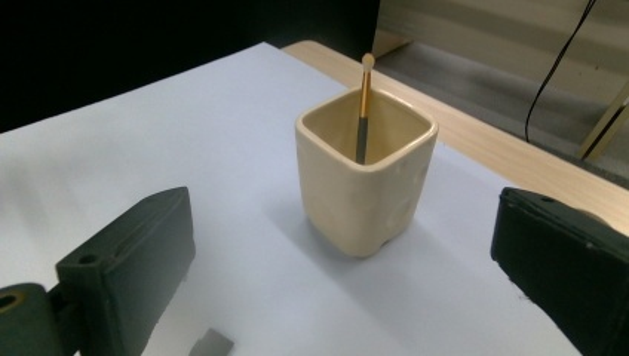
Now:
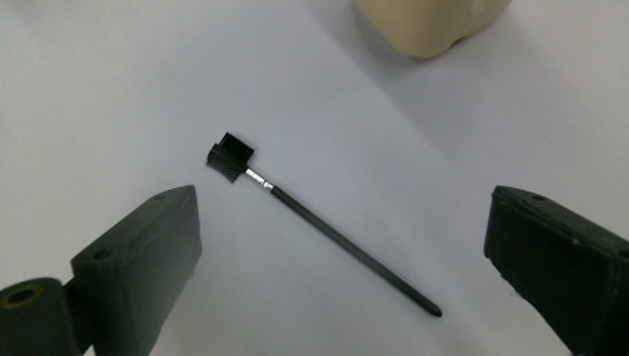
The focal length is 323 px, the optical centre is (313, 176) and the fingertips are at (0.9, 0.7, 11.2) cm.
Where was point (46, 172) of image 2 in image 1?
out of view
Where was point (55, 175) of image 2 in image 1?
out of view
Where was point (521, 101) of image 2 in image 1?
[439, 285]
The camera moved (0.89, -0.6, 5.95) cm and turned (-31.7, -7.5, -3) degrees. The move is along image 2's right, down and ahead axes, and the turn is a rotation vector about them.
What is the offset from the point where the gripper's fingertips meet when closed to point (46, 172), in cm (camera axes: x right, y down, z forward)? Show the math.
In image 1: out of view, so can't triangulate
Depth by eye ≈ 22.0 cm
Right of the camera ≈ -18.4 cm
Down from the camera ≈ -0.3 cm
Offset = (right, down, depth) - fingertips = (-18.4, -0.3, 22.0) - (0.9, 0.7, 11.2) = (-19.3, -1.0, 10.8) cm
Would the fingertips close on that exact spot? no
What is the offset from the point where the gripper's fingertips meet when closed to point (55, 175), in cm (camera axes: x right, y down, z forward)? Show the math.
In image 1: out of view, so can't triangulate
Depth by eye ≈ 21.9 cm
Right of the camera ≈ -17.7 cm
Down from the camera ≈ -0.1 cm
Offset = (right, down, depth) - fingertips = (-17.7, -0.1, 21.9) - (0.9, 0.7, 11.2) = (-18.6, -0.8, 10.7) cm
Would the fingertips close on that exact spot? no
